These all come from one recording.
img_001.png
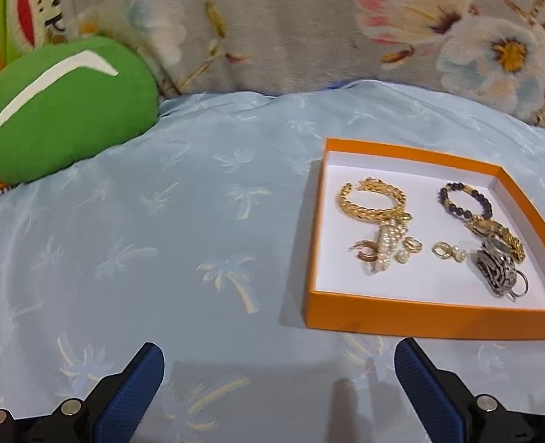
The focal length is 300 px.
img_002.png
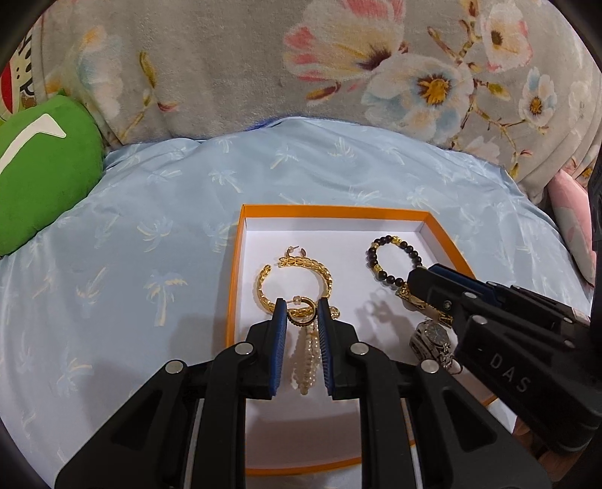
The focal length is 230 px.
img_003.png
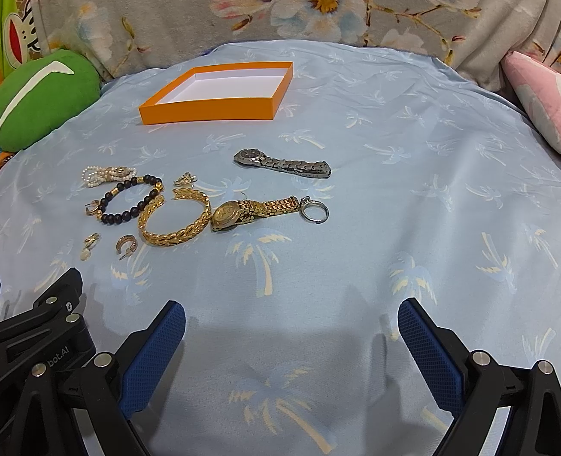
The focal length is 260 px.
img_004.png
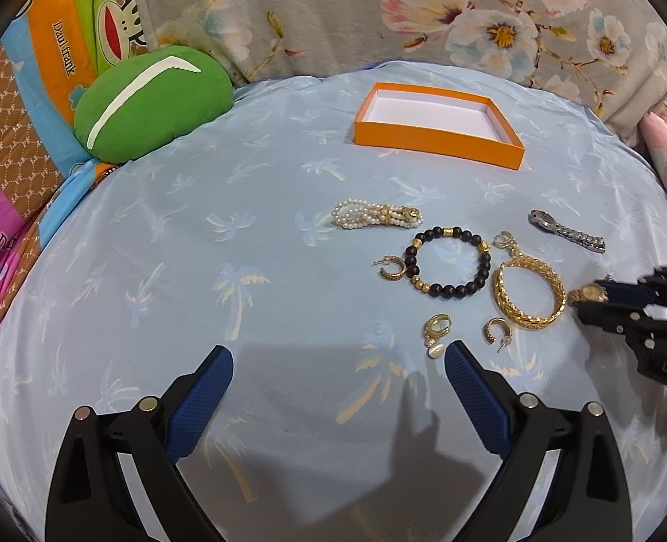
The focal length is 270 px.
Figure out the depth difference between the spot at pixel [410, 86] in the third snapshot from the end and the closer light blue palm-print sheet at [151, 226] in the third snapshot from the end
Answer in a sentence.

Relative to the camera, the spot at pixel [410, 86] in the third snapshot from the end is deeper than the light blue palm-print sheet at [151, 226] in the third snapshot from the end by 7.7 cm.

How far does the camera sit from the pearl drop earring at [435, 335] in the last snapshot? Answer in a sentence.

The picture puts the pearl drop earring at [435, 335] in the last snapshot at a depth of 14.1 cm.

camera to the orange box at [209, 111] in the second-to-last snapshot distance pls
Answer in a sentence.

From the lens, the orange box at [209, 111] in the second-to-last snapshot is about 32.4 cm away.

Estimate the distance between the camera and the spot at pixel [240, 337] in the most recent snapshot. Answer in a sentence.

The spot at pixel [240, 337] in the most recent snapshot is at a depth of 15.2 cm.

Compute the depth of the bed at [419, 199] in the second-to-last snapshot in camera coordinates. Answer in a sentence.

Relative to the camera, the bed at [419, 199] in the second-to-last snapshot sits at a depth of 20.2 cm.

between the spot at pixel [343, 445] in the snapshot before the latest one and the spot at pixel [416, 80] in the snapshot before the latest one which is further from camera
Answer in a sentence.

Looking at the spot at pixel [343, 445] in the snapshot before the latest one and the spot at pixel [416, 80] in the snapshot before the latest one, the one further back is the spot at pixel [416, 80] in the snapshot before the latest one.

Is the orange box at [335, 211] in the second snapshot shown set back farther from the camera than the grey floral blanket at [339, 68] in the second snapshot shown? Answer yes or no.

no

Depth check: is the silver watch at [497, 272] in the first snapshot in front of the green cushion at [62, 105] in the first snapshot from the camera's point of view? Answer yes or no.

yes

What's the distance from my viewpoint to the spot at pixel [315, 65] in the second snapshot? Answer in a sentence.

Measured from the camera, the spot at pixel [315, 65] in the second snapshot is 27.5 cm away.

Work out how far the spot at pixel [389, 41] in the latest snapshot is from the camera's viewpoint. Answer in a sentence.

The camera is separated from the spot at pixel [389, 41] in the latest snapshot by 40.9 cm.

